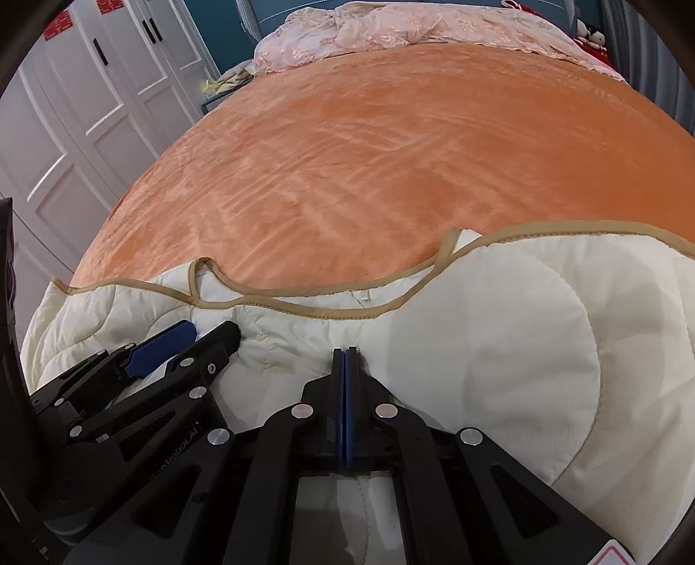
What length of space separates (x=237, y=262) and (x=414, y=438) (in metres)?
0.164

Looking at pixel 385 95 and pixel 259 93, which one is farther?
pixel 259 93

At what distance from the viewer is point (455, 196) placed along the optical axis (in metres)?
0.160

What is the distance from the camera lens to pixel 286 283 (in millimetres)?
159

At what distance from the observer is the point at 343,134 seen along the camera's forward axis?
0.254 meters

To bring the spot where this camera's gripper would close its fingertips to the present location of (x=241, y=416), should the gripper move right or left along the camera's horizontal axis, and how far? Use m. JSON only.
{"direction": "left", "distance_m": 0.049}

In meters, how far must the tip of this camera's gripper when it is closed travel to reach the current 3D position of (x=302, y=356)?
0.025

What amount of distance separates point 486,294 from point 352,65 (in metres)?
0.743

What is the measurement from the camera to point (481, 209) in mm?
149

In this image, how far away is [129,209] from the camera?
0.351 metres

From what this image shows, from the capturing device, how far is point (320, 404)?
83mm

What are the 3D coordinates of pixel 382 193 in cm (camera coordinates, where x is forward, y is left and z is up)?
(18.0, -2.2, 6.9)

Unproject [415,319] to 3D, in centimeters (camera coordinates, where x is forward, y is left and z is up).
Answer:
(10.7, -2.6, -1.1)

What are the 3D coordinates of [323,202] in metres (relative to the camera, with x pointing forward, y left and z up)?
(0.192, 0.020, 0.066)

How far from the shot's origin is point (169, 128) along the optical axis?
1.036m

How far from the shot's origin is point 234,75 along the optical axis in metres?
1.092

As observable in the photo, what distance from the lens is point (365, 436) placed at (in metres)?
0.071

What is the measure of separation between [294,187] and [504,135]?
0.202 metres

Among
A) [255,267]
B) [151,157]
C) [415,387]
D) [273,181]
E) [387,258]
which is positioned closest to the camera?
[415,387]

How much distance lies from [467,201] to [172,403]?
0.607ft

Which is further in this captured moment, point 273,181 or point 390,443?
point 273,181

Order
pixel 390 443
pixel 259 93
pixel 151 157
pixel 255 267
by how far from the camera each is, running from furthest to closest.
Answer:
pixel 151 157 > pixel 259 93 > pixel 255 267 > pixel 390 443

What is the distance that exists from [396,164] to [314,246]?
9.7 centimetres

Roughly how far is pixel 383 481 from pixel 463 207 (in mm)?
154

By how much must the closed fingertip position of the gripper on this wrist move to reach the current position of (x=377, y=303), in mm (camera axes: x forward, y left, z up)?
(2, -12, 31)

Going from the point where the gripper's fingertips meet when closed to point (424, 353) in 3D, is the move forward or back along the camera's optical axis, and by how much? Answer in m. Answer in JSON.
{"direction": "back", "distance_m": 0.030}

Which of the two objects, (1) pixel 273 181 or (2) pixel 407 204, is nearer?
(2) pixel 407 204
